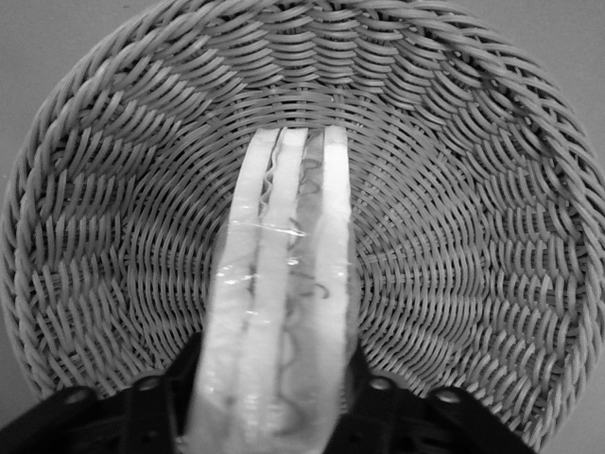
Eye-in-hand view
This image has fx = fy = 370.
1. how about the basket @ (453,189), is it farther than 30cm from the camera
No
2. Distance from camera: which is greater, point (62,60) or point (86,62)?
point (62,60)
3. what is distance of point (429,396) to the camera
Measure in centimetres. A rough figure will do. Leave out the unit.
11
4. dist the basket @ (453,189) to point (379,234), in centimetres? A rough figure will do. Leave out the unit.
5
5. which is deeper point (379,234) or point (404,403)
point (379,234)
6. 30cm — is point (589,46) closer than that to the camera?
Yes
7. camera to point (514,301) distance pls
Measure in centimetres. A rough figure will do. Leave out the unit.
21
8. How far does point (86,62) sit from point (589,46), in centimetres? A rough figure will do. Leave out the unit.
26
